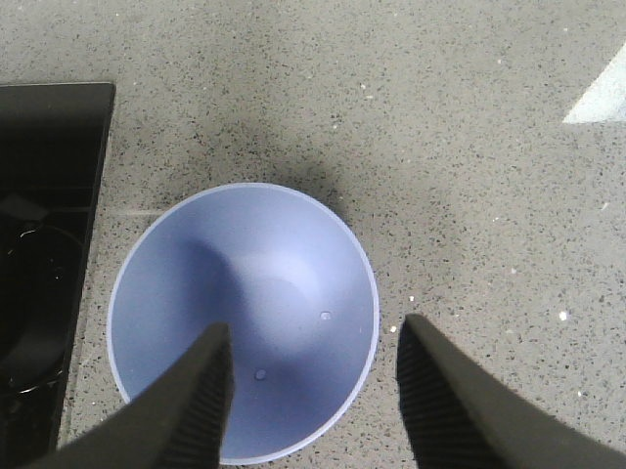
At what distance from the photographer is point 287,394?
286 mm

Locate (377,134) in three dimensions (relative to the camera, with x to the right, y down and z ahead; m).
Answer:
(0.046, -0.068, 0.362)

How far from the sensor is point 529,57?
0.372 meters

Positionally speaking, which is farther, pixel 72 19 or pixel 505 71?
pixel 72 19

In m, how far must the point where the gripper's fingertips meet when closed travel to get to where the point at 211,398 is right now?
0.032

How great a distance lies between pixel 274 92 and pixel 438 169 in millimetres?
142

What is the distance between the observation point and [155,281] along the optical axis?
298mm

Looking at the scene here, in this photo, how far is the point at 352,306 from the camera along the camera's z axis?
276mm

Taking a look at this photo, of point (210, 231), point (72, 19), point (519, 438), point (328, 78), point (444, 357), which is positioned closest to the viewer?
point (519, 438)

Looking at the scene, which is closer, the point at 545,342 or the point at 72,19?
the point at 545,342

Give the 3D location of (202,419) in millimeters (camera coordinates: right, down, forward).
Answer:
(-21, 36, 88)

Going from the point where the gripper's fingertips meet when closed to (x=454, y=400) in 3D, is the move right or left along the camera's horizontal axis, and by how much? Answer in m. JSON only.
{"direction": "right", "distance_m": 0.022}

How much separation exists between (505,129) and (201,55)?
0.247 meters

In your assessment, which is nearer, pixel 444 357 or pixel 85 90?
pixel 444 357

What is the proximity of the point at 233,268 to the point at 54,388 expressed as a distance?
0.143 meters

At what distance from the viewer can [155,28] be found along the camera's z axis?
1.345 feet

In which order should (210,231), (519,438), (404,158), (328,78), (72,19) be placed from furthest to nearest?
(72,19)
(328,78)
(404,158)
(210,231)
(519,438)

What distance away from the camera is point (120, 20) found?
416mm

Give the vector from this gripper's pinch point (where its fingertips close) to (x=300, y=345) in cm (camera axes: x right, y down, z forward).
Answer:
(-1.1, 4.6, 19.0)

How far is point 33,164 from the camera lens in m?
0.375

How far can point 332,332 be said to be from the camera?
11.57 inches

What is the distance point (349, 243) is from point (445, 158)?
5.09 inches

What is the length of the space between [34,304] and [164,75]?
0.200m

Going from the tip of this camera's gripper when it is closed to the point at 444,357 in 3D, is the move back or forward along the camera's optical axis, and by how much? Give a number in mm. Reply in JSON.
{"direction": "back", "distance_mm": 26}

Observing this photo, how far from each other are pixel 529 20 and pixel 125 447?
419mm

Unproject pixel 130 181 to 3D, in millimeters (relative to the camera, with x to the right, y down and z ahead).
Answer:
(-142, -33, 367)

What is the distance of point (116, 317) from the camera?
10.61 inches
